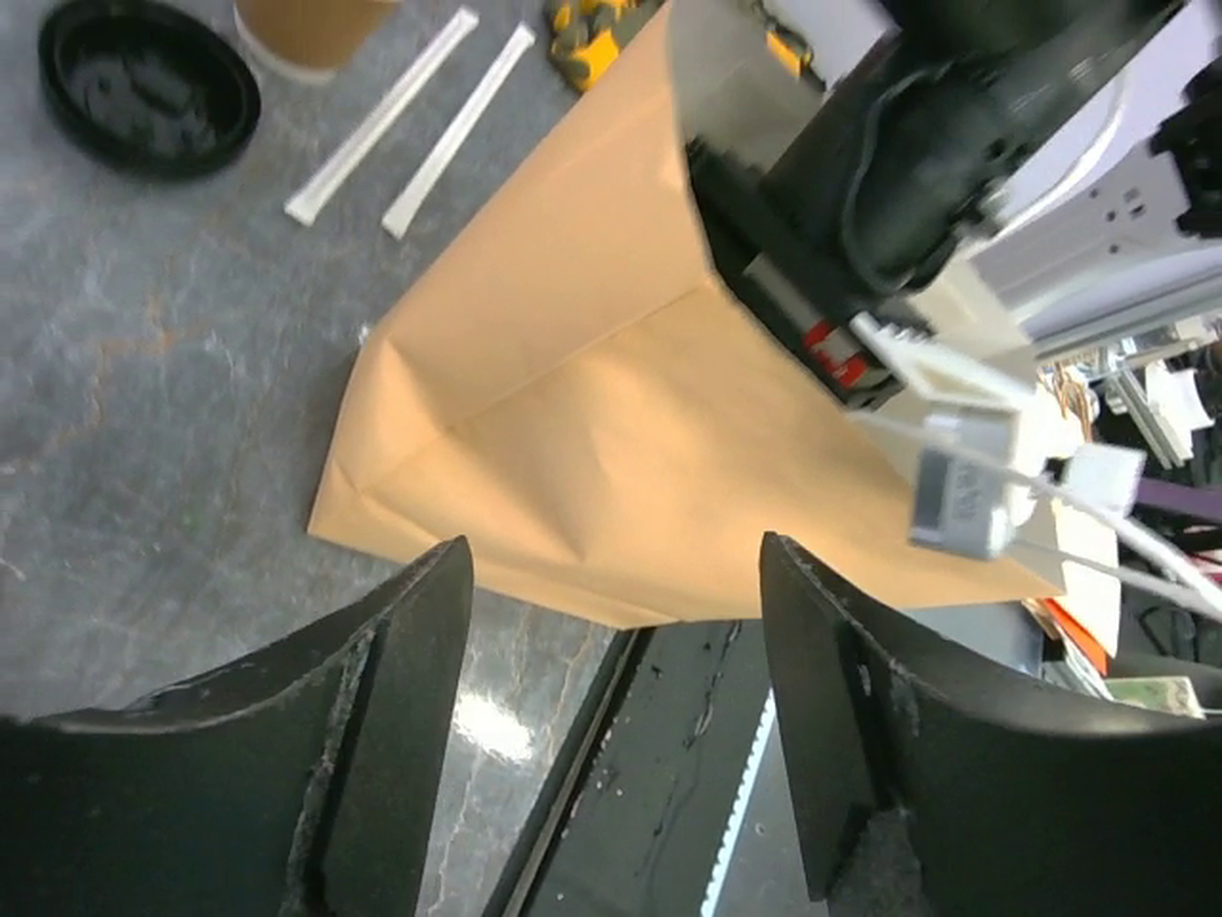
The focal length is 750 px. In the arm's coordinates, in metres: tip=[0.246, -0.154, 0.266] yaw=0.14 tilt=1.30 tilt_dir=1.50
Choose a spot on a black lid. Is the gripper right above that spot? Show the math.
Black lid: pixel (146, 86)
Going straight down, the gripper lands at: (276, 656)
Offset right in the image ≈ -0.103 m
Offset up in the image ≈ 0.263 m
Image right, in the arm's axes = (cos(yaw), sin(yaw)) = (cos(0.14), sin(0.14)) = (0.990, 0.140)
Image up, in the arm's axes = (-sin(yaw), cos(yaw)) = (-0.140, 0.990)
Move = offset right × image right + offset up × image up = -0.103 × (0.990, 0.140) + 0.263 × (-0.140, 0.990) = (-0.139, 0.246) m
Target = tip + move = (0.246, -0.154) + (-0.139, 0.246) = (0.107, 0.092) m
Length of the move = √((-0.139)² + 0.246²) = 0.283 m
Lined up (within 0.02 m)? 0.283 ≥ 0.02, so no
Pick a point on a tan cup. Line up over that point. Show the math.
Tan cup: pixel (302, 39)
Going straight down, the gripper lands at: (276, 656)
Offset right in the image ≈ -0.043 m (as if seen from straight overhead; perspective puts the point's pixel right of the landing spot)
Offset up in the image ≈ 0.318 m
Image right, in the arm's axes = (cos(yaw), sin(yaw)) = (cos(0.14), sin(0.14)) = (0.990, 0.140)
Image up, in the arm's axes = (-sin(yaw), cos(yaw)) = (-0.140, 0.990)
Move = offset right × image right + offset up × image up = -0.043 × (0.990, 0.140) + 0.318 × (-0.140, 0.990) = (-0.087, 0.309) m
Target = tip + move = (0.246, -0.154) + (-0.087, 0.309) = (0.159, 0.155) m
Length of the move = √((-0.087)² + 0.309²) = 0.321 m
Lined up before the move (within 0.02 m)? 0.321 ≥ 0.02, so no
